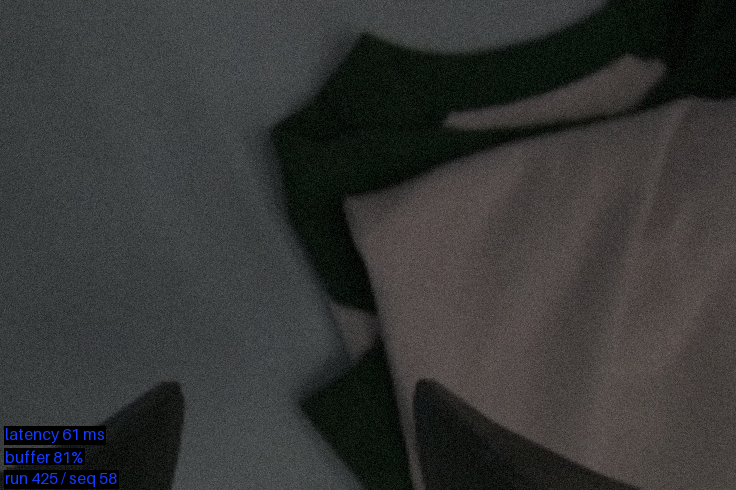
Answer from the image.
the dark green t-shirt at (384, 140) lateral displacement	Right 36 mm
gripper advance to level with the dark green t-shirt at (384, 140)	117 mm
